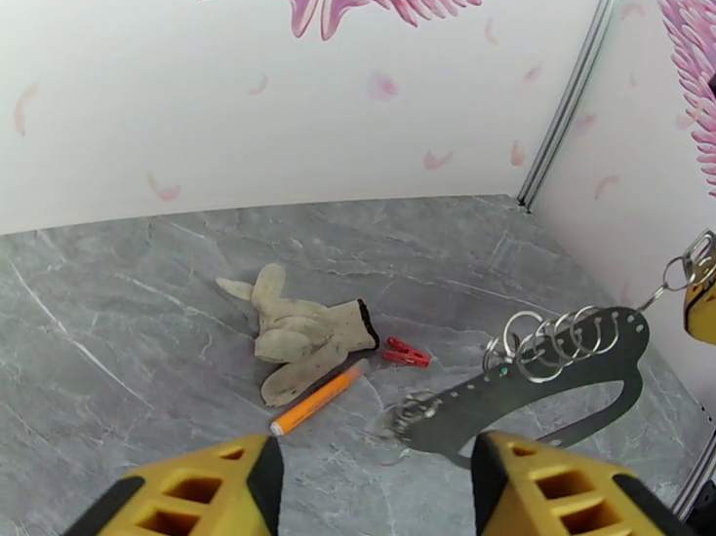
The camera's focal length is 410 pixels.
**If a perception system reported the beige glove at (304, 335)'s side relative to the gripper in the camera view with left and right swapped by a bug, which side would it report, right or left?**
Right

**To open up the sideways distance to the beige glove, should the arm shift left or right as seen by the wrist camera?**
Right

